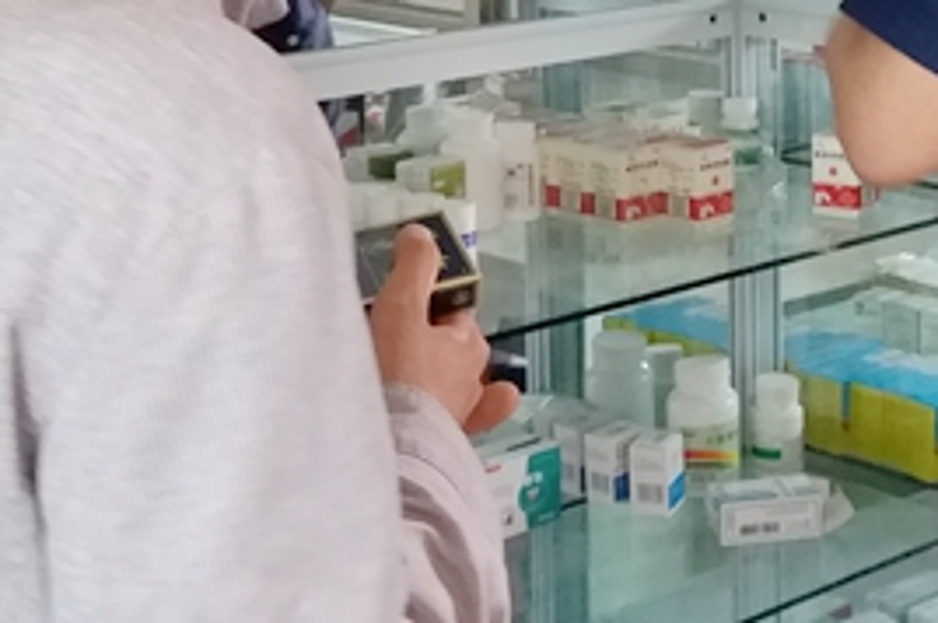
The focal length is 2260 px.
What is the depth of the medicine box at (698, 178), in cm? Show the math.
Opposite edges: (697, 135), (697, 224)
Physical size ≈ 6.9 cm
Size in the image = 224 - 135 = 89 px
Distance from the camera = focal length * physical size / size in the image = 2260 * 6.9 / 89 = 175.2 cm
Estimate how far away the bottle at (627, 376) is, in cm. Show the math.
Opposite edges: (627, 327), (627, 420)
Physical size ≈ 9.0 cm
Size in the image = 420 - 327 = 93 px
Distance from the camera = focal length * physical size / size in the image = 2260 * 9.0 / 93 = 218.7 cm
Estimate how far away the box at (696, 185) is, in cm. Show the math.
Opposite edges: (696, 135), (696, 224)
Physical size ≈ 6.9 cm
Size in the image = 224 - 135 = 89 px
Distance from the camera = focal length * physical size / size in the image = 2260 * 6.9 / 89 = 175.2 cm
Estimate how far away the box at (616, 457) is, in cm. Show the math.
Opposite edges: (612, 421), (612, 504)
Physical size ≈ 7.5 cm
Size in the image = 504 - 421 = 83 px
Distance from the camera = focal length * physical size / size in the image = 2260 * 7.5 / 83 = 204.2 cm
